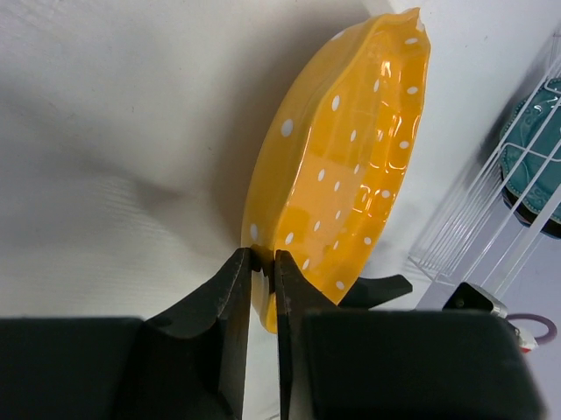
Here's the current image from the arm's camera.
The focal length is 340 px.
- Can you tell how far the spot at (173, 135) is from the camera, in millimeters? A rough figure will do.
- 149 mm
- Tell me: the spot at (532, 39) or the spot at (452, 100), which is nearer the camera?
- The spot at (452, 100)
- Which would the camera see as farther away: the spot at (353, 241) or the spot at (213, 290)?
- The spot at (353, 241)
